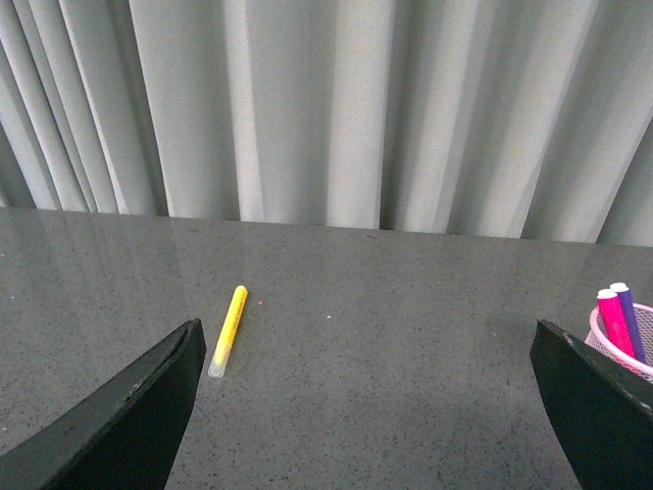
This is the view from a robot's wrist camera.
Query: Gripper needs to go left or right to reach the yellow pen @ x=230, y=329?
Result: The answer is left.
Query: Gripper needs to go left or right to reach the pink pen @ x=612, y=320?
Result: The answer is right.
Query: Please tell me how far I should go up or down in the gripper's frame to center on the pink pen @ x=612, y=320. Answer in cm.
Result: The gripper should go 15.8 centimetres down.
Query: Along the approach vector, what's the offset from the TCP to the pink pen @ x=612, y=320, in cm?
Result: Close to 19.6 centimetres.
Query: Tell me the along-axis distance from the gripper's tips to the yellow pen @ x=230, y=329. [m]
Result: The yellow pen @ x=230, y=329 is 0.259 metres ahead.
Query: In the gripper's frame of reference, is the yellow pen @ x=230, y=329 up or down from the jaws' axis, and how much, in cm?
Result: The gripper should go 22.2 centimetres down.
